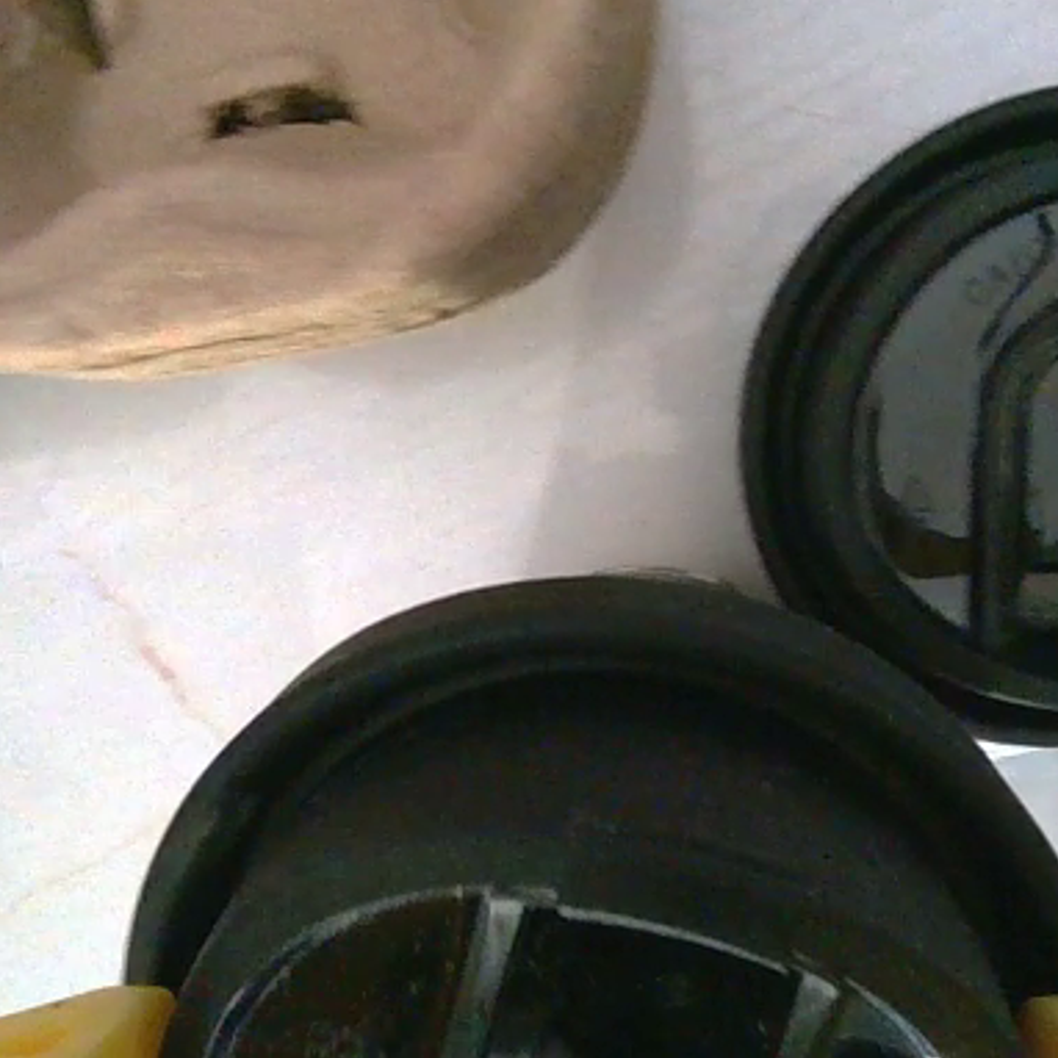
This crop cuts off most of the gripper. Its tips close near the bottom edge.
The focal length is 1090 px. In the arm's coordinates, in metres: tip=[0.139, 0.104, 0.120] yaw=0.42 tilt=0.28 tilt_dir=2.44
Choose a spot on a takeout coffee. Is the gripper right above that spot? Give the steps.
Takeout coffee: at (591, 995)
Spot straight below the gripper: (600, 1048)
Error right in the image ≈ 0.000 m
Error up in the image ≈ 0.010 m
Image right, in the arm's axes = (cos(yaw), sin(yaw)) = (cos(0.42), sin(0.42)) = (0.913, 0.408)
Image up, in the arm's axes = (-sin(yaw), cos(yaw)) = (-0.408, 0.913)
Move = error right · image right + error up · image up = 0.000 · (0.913, 0.408) + 0.010 · (-0.408, 0.913) = (-0.004, 0.009) m
New position = tip + move = (0.139, 0.104) + (-0.004, 0.009) = (0.135, 0.113) m
Length of the move = √((-0.004)² + 0.009²) = 0.010 m
Lined up (within 0.02 m)? 0.010 < 0.02, so yes
